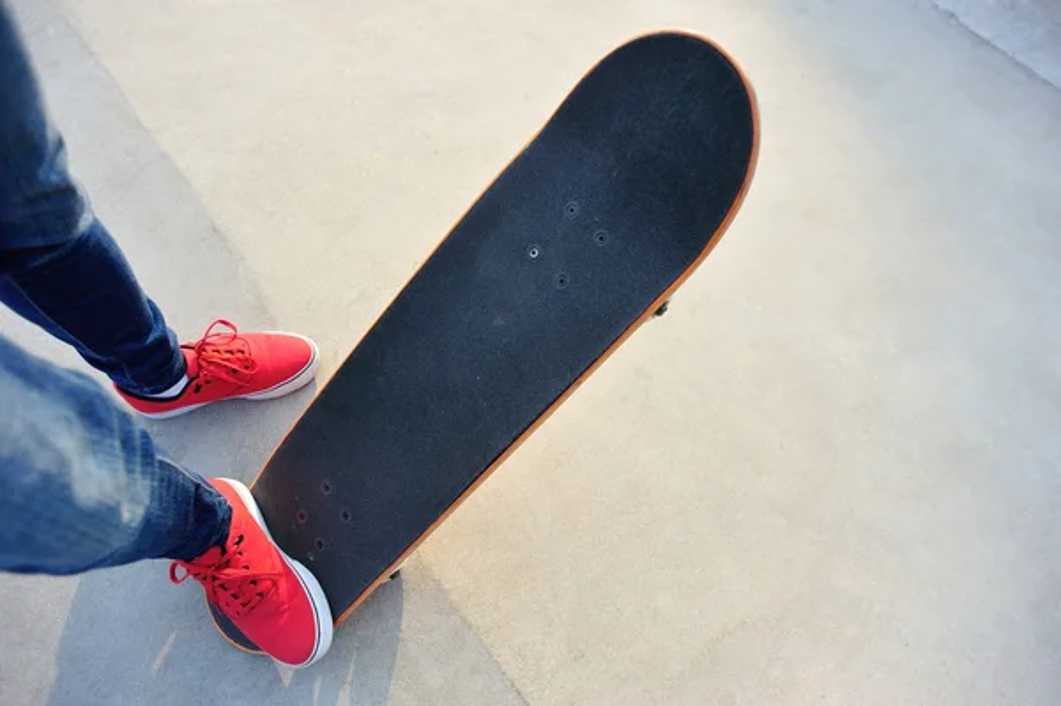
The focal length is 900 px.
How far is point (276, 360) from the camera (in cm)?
115.7
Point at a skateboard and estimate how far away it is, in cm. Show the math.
Location: (513, 308)
Endpoints: (232, 637), (731, 64)
Size in pixels = √((731 - 232)² + (637 - 64)²) = 760 px
True size ≈ 83.9 cm
Depth = focal length × true size / size in pixels = 900 × 83.9 / 760 = 99.4 cm
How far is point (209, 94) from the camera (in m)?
1.431
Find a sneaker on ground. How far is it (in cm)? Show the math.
Location: (234, 370)
Endpoints: (124, 399), (315, 347)
Size in pixels = √((315 - 124)² + (399 - 347)²) = 198 px
True size ≈ 25.0 cm
Depth = focal length × true size / size in pixels = 900 × 25.0 / 198 = 113.6 cm
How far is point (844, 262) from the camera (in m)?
1.276
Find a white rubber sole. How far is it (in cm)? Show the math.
Location: (303, 575)
Endpoints: (230, 478), (329, 646)
Size in pixels = √((329 - 230)² + (646 - 478)²) = 195 px
True size ≈ 21.9 cm
Depth = focal length × true size / size in pixels = 900 × 21.9 / 195 = 101.1 cm
